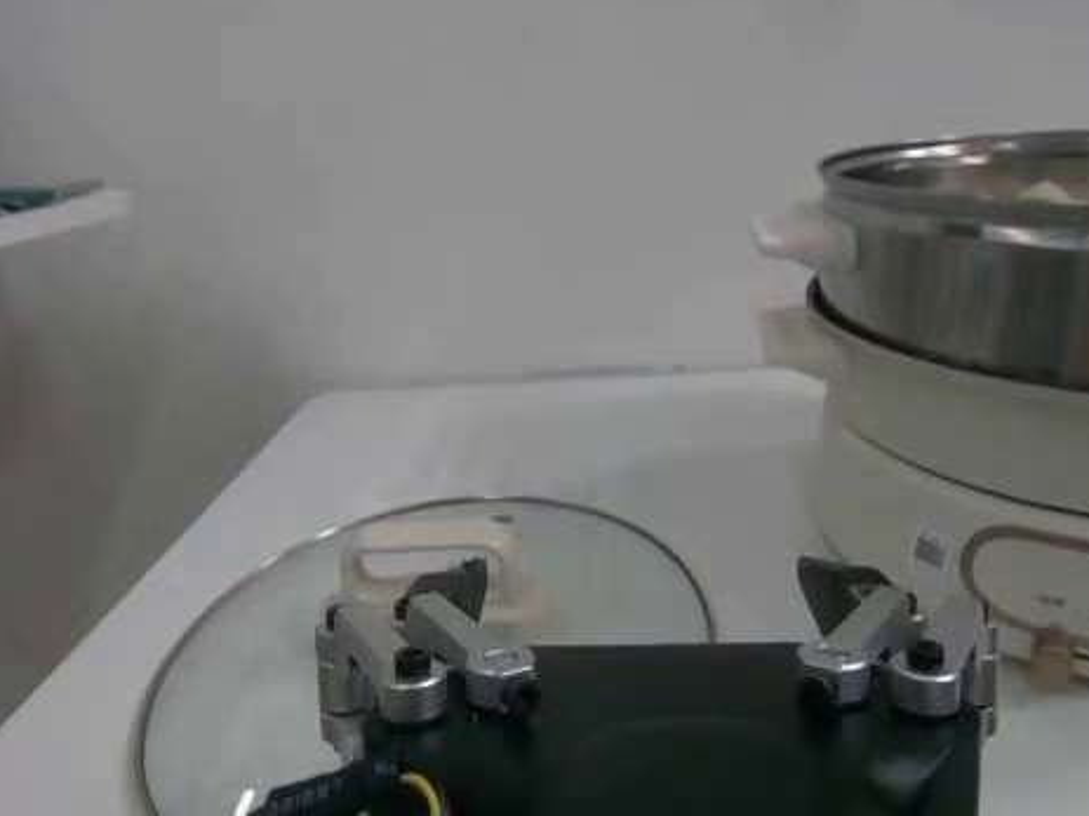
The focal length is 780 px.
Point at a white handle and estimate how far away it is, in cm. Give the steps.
Location: (803, 238)
Edges: (753, 235), (852, 235)
Size in the image = 852 - 753 = 99 px
Real size ≈ 4.8 cm
Distance from the camera = focal length * real size / size in the image = 780 * 4.8 / 99 = 37.8 cm
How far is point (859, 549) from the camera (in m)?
0.414
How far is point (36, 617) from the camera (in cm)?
86.6
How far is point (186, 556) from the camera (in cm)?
49.9
